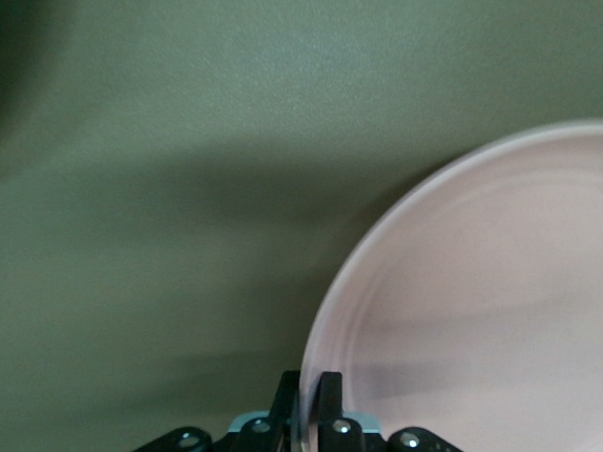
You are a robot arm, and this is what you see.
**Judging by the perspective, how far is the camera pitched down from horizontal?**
78°

